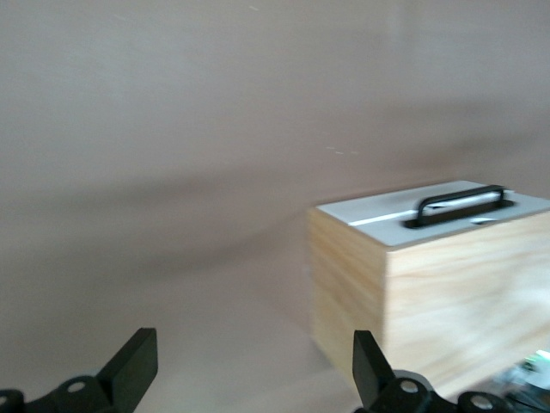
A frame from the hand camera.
Operator: Scanning sideways across the image, starting from which edge, right or left, would the box @ (449, 292) turn up later?
Robot: left
Operator: To centre the handle @ (491, 188) by trimming the frame, which side should I trim, left or right?
Robot: left
